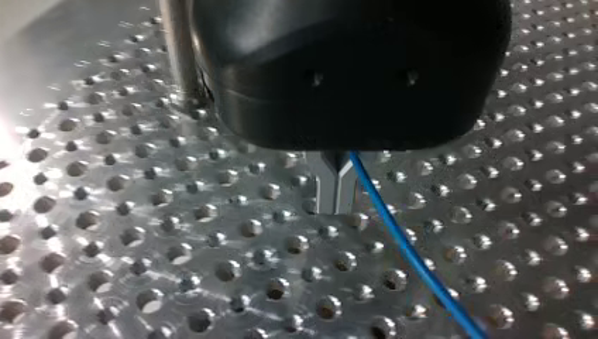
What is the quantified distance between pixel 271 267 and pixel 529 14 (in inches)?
10.02

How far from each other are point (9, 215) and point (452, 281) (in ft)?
0.576

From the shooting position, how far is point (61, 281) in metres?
0.155

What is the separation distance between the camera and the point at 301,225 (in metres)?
0.177

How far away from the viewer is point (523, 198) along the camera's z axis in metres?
0.194

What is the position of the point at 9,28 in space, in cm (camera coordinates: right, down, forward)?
(-16.7, -8.7, 24.3)

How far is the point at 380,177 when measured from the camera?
19.6 centimetres

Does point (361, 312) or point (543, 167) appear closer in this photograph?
point (361, 312)

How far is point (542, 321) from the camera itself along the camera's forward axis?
0.159m

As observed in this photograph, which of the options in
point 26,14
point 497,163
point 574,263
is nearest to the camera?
point 574,263

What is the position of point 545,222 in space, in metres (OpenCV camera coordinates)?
(0.105, 0.017, 0.186)

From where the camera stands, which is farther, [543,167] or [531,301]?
[543,167]

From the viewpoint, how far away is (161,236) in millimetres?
169

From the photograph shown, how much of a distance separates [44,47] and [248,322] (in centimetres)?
19.2

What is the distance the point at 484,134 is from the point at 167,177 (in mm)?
155

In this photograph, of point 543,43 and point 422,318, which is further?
point 543,43

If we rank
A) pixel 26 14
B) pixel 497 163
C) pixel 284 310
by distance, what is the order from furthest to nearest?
pixel 26 14 → pixel 497 163 → pixel 284 310

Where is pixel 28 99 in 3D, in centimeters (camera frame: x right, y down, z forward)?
(-13.4, -4.0, 20.9)

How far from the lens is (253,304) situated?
0.507 feet

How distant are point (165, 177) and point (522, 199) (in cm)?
15.9

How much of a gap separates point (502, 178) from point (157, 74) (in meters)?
0.181

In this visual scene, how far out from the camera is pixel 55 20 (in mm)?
249

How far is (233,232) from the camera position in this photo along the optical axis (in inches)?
6.78
